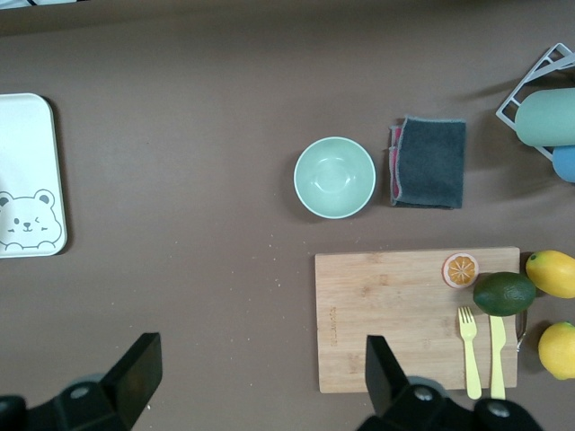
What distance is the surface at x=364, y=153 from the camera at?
51.4cm
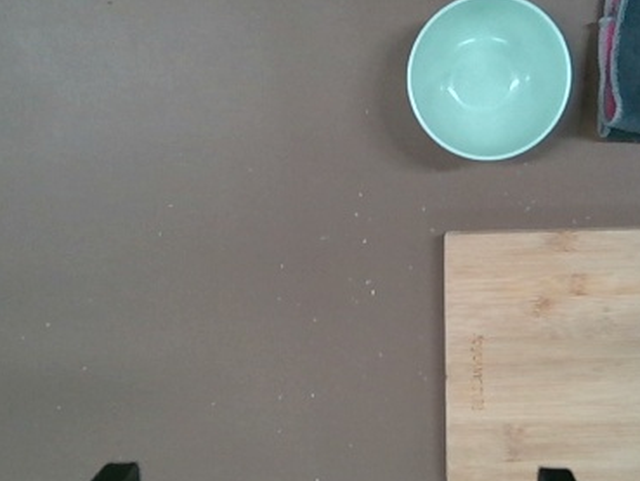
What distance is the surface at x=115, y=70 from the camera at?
57.1cm
